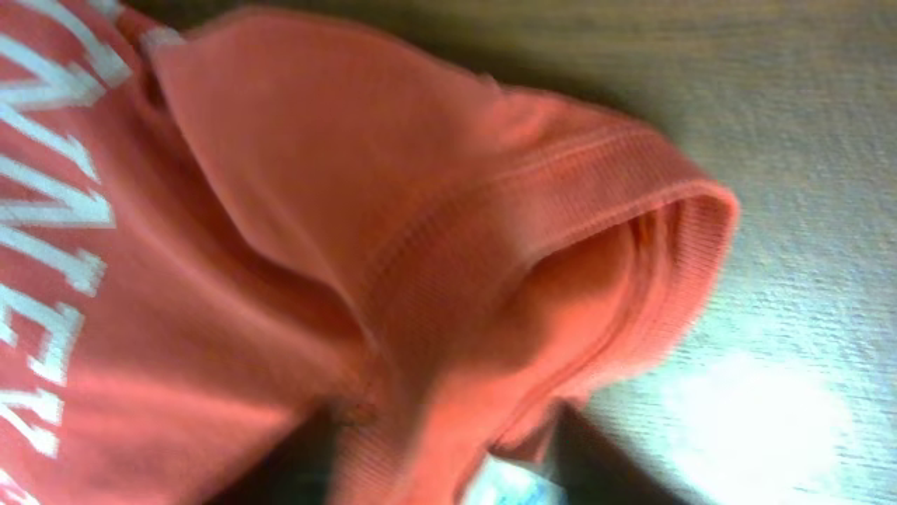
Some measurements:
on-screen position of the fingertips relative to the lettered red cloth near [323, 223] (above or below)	below
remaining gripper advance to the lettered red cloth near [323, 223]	2.8 cm
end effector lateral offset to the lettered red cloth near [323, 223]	2.8 cm left
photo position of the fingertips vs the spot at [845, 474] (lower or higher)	higher
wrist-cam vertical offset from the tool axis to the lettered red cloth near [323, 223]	3.3 cm up
